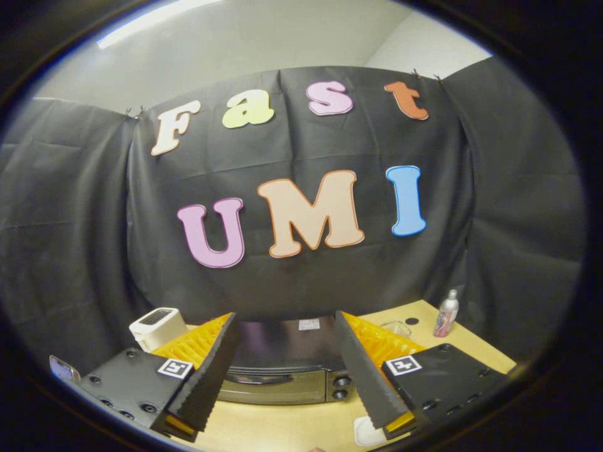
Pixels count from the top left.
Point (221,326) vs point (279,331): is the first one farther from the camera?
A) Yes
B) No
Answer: B
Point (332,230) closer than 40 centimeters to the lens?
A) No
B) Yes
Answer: A
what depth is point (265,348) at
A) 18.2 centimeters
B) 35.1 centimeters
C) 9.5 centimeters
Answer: B
